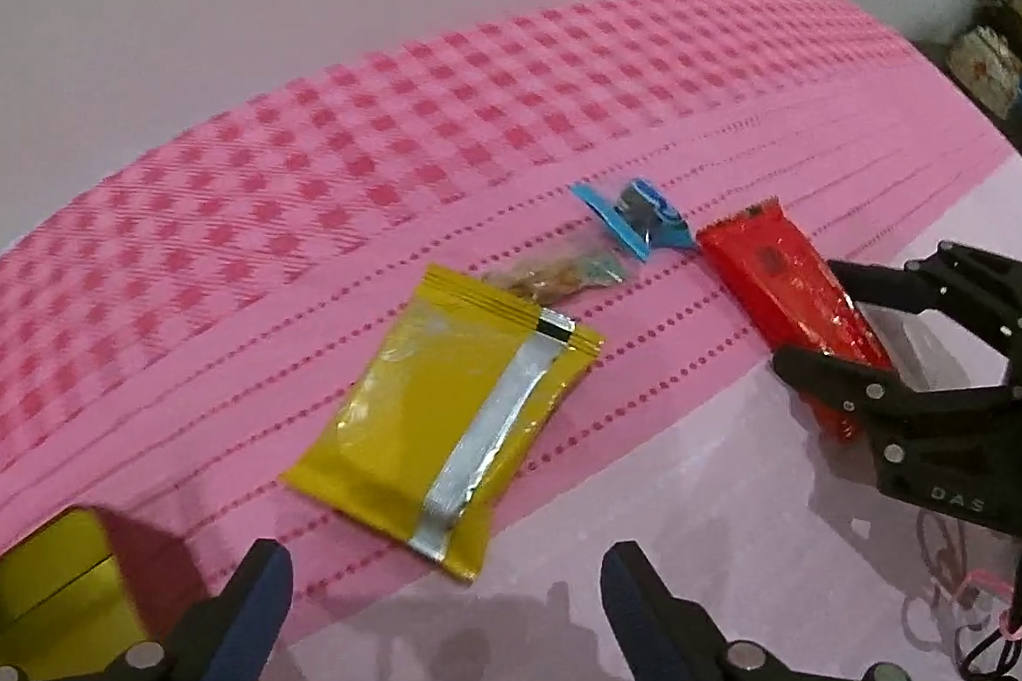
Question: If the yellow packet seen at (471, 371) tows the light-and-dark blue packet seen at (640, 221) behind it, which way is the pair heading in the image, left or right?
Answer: left

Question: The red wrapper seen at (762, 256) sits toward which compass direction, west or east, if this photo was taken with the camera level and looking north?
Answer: east

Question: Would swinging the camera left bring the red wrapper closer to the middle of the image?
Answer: no

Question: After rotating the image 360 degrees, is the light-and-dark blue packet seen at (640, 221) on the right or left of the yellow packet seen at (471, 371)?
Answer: right

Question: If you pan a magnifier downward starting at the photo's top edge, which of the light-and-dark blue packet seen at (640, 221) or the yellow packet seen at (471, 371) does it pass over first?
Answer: the light-and-dark blue packet

